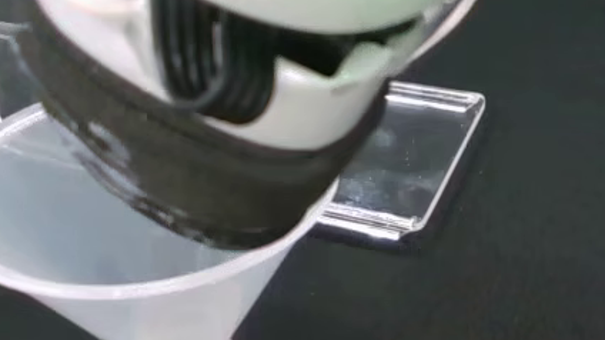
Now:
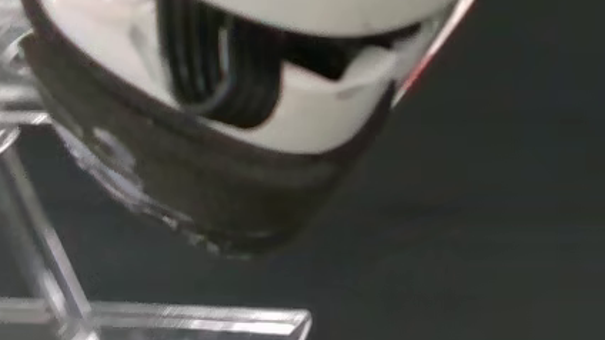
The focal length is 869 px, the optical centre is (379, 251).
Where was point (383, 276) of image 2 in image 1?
[563, 67]
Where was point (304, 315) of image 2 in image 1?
[479, 98]
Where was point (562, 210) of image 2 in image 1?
out of view
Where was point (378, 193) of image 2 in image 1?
out of view
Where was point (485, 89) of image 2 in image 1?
out of view
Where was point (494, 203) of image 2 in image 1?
out of view
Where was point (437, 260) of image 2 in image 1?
out of view
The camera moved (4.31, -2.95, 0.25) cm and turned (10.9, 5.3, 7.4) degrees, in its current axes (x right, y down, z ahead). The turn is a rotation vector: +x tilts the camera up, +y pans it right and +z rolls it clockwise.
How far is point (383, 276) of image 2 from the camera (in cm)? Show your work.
Same point in image 1: (563, 67)
Lens distortion: small
With the camera's turn undone = (563, 67) rotated by (-10.9, -5.3, -7.4) degrees = (463, 220)
Shift in x = 463 - 383 = 80 px
Pixels from centre = 463 - 379 = 84 px
Depth = (focal length × move right - pixels from centre × move ahead) / shift = (869 × 4.31 - 84 × 0.25) / 80 = (3745.39 - 21) / 80 = 3724.39 / 80 = 46.6 cm
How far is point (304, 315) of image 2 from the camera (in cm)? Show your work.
Same point in image 1: (479, 98)
Lens distortion: small
With the camera's turn undone = (479, 98) rotated by (-10.9, -5.3, -7.4) degrees = (388, 259)
Shift in x = 388 - 304 = 84 px
Pixels from centre = 388 - 379 = 9 px
Depth = (focal length × move right - pixels from centre × move ahead) / shift = (869 × 4.31 - 9 × 0.25) / 84 = (3745.39 - 2.25) / 84 = 3743.14 / 84 = 44.6 cm
